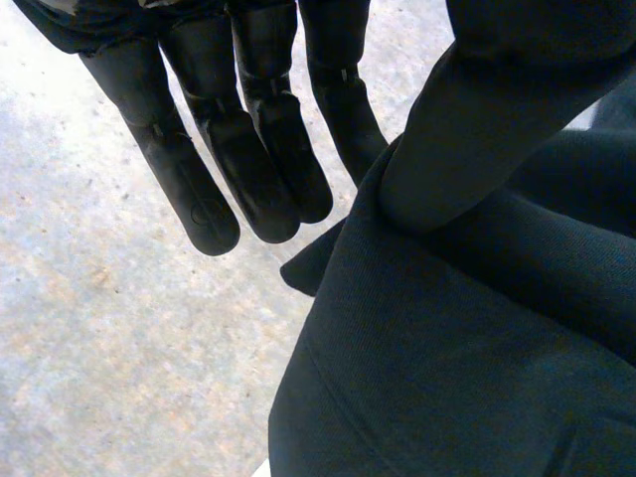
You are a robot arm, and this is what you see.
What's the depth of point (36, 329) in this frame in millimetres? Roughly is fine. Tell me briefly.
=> It's roughly 594 millimetres from the lens.
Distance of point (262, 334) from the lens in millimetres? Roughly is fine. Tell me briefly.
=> Depth: 687 millimetres.
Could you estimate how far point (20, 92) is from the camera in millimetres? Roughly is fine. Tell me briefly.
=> Looks like 636 millimetres.
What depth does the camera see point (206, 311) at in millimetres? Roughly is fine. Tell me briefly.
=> I'd say 666 millimetres.
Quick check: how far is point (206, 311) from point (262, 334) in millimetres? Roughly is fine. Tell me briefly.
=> Straight line: 106 millimetres.
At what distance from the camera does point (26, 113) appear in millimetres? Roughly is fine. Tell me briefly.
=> Its depth is about 633 millimetres.
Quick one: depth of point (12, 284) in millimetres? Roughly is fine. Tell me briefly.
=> That's 594 millimetres.
